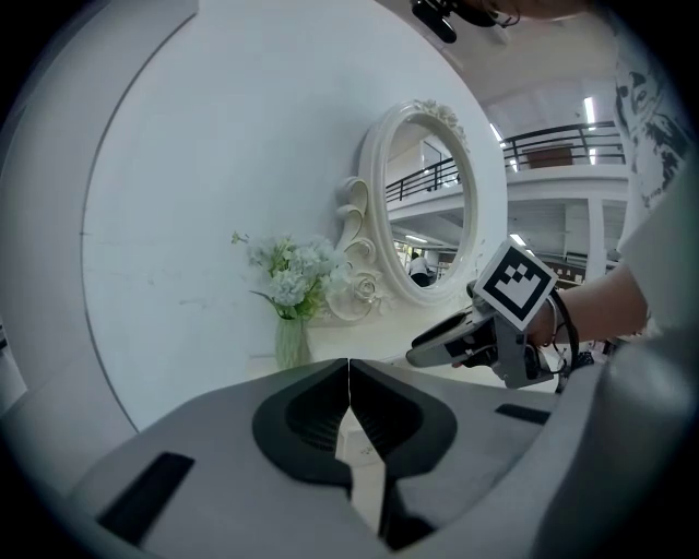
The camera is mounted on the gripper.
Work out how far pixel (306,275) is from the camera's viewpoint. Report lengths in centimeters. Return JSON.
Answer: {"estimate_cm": 20.2}
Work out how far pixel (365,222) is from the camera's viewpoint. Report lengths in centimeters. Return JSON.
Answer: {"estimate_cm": 34.3}
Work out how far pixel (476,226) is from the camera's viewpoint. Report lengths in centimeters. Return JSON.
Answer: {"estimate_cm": 52.8}
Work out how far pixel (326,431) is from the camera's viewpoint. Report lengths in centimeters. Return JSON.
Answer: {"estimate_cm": 7.6}
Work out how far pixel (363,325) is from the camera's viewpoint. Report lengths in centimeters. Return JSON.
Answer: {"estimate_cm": 38.7}
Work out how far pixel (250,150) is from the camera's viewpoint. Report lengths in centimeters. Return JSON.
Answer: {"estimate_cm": 25.5}
